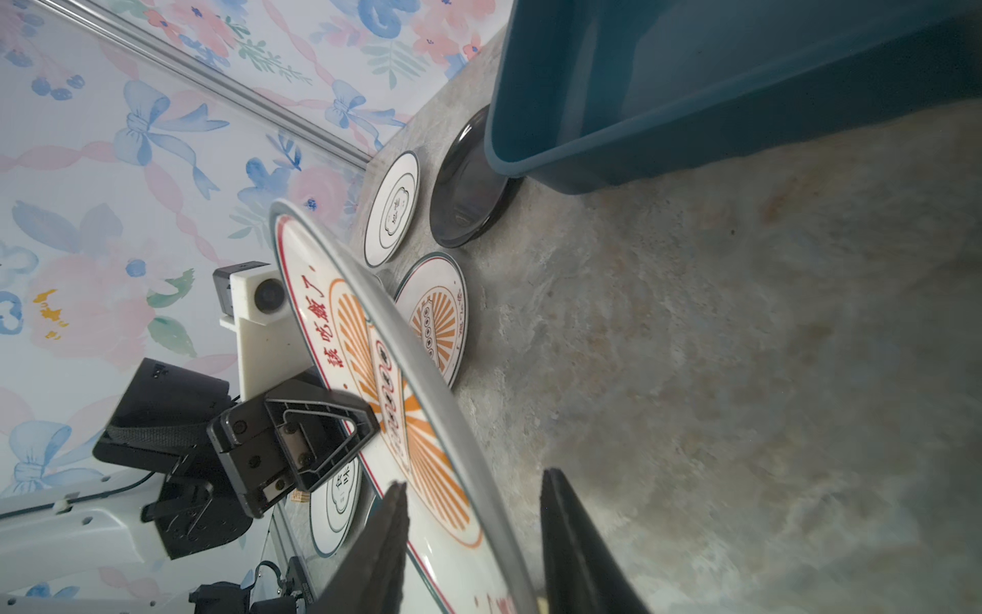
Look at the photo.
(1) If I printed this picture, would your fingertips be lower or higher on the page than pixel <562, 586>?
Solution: Higher
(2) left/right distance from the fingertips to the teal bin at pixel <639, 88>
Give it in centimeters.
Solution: Right by 11.6 cm
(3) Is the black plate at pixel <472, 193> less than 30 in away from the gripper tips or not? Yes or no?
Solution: Yes
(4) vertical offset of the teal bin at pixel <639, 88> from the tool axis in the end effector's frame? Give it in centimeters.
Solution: Up by 10.8 cm
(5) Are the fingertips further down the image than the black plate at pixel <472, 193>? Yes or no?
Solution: Yes
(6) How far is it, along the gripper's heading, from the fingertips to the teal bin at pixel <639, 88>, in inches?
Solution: ~8.5 in
